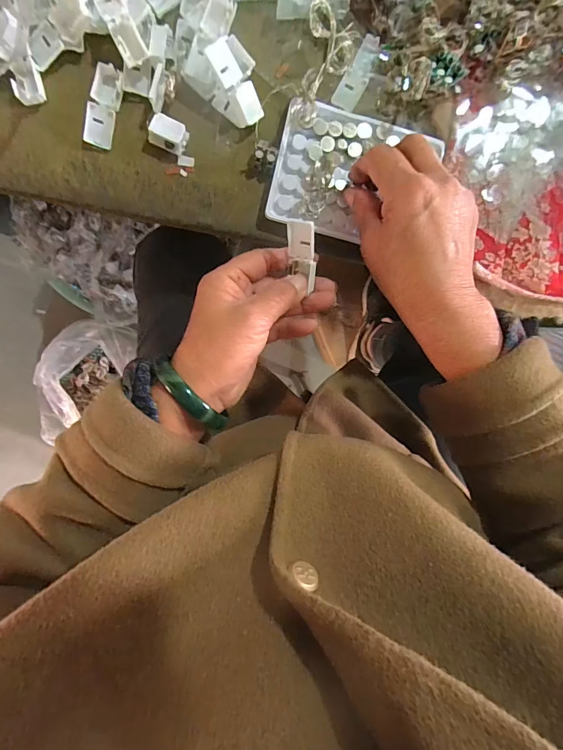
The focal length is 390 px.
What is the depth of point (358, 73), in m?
0.30
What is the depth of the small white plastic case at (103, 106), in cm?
29.1
